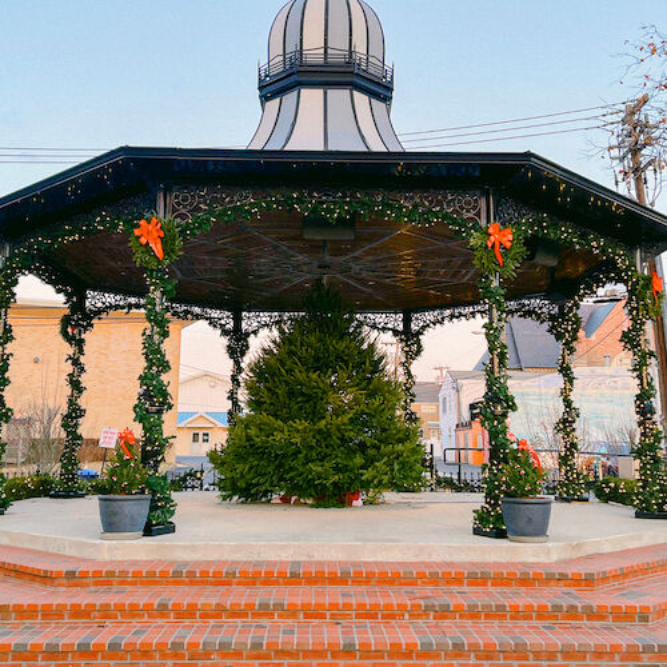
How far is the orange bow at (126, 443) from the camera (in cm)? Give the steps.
Edges: (123, 429), (132, 457)
Actual size ≈ 36.2 cm
Size in the image = √((132 - 123)² + (457 - 429)²) = 29 px
Focal length ≈ 590 px
Depth = focal length × actual size / size in the image = 590 × 36.2 / 29 = 736.5 cm
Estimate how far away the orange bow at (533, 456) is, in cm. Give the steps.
Edges: (518, 441), (543, 470)
Actual size ≈ 46.9 cm
Size in the image = √((543 - 518)² + (470 - 441)²) = 38 px
Depth = focal length × actual size / size in the image = 590 × 46.9 / 38 = 728.2 cm
